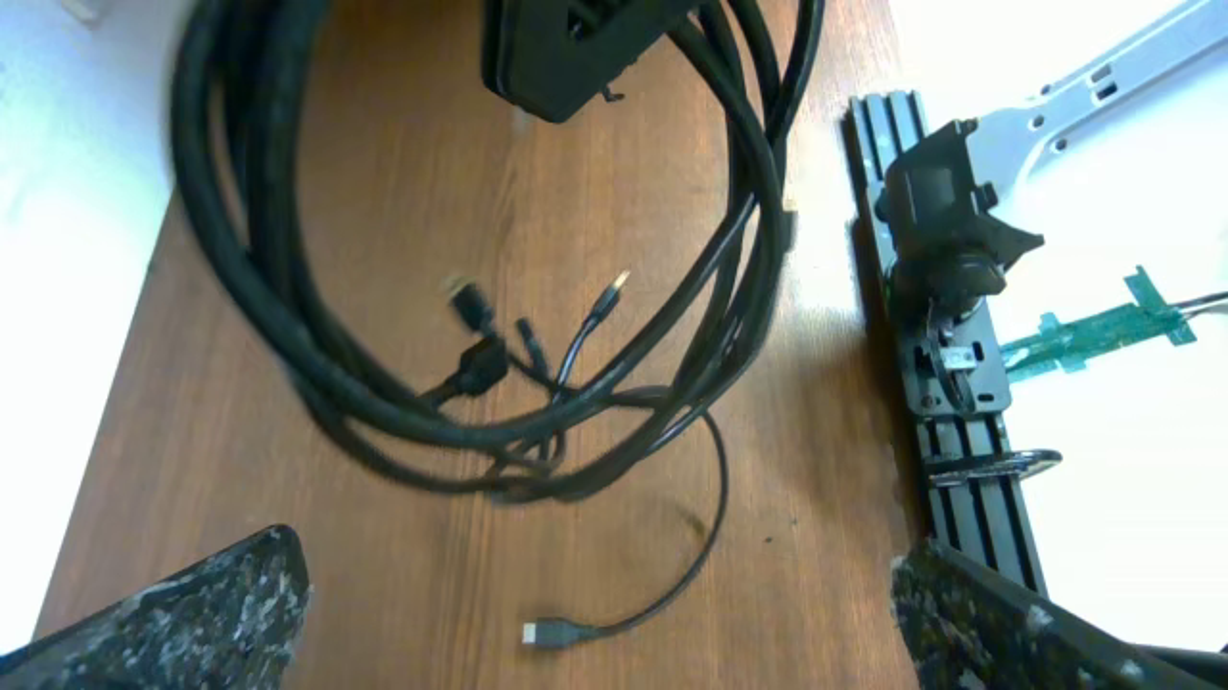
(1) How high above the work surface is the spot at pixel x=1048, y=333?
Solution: around 0.000 metres
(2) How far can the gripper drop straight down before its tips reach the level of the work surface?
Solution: around 0.388 metres
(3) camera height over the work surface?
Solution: around 0.487 metres
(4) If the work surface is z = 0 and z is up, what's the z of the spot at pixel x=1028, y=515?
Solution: around 0.017 metres
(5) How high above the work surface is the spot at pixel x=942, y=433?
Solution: around 0.018 metres
